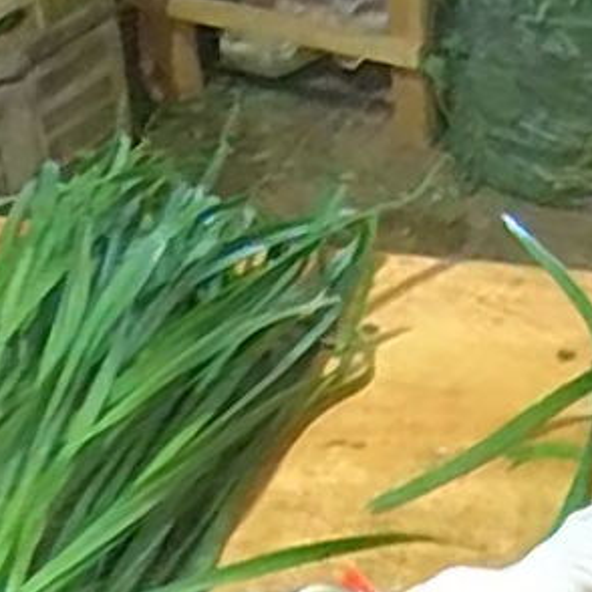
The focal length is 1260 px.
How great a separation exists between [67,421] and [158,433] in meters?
0.036

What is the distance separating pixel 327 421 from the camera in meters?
0.568

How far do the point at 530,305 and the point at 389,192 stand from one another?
3.680ft

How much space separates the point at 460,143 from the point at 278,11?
12.62 inches

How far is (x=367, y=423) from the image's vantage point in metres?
0.565

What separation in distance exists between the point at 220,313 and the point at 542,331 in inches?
6.12

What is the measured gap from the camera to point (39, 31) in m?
1.524

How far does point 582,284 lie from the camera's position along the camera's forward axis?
0.612m

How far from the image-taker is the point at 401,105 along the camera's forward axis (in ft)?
5.580

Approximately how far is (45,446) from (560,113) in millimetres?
1164

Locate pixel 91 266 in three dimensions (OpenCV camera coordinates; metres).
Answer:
(-0.096, -0.014, 0.597)

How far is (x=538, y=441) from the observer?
21.46 inches

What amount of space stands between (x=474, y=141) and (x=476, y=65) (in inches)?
4.50

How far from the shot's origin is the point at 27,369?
0.542m

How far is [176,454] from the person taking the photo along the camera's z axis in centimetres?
51.6

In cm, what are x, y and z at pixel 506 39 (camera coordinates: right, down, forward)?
(25.7, -31.4, 152.1)

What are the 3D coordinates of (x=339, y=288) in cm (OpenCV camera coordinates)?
(2.2, -0.4, 62.5)

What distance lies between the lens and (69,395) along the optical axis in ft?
1.693
